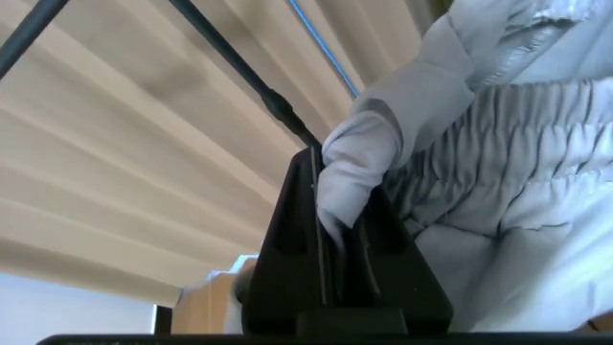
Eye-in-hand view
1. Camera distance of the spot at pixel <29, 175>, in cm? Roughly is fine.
86 centimeters, roughly.
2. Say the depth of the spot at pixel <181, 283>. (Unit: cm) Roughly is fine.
The camera is 159 centimeters from the spot at pixel <181, 283>.
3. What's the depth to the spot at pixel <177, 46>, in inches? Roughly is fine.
Roughly 25 inches.
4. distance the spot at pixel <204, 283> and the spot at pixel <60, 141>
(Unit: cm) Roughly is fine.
roughly 105 centimeters
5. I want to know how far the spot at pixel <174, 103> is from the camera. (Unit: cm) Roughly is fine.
Roughly 75 centimeters.
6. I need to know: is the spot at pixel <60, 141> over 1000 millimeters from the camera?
No
